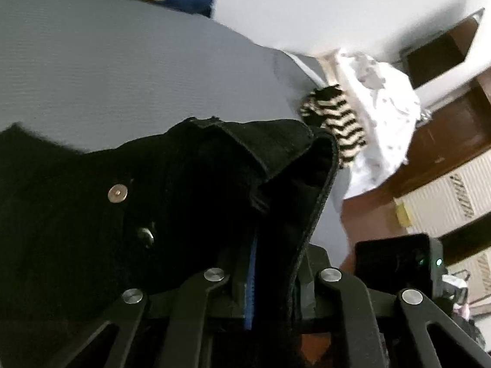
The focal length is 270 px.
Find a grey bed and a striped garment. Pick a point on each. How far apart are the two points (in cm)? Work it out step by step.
Grey bed: pixel (74, 55), depth ≈ 23.9 cm
Striped garment: pixel (335, 118), depth ≈ 85.3 cm
Gap in the image plane ≈ 44.5 cm
Depth gap = 85.3 − 23.9 = 61.4 cm
Straight-line distance = √(gap in the image plane² + depth gap²) = √(44.5² + 61.4²) = 75.8 cm
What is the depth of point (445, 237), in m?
3.210
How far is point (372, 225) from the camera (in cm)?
283.7
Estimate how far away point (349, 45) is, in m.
1.038
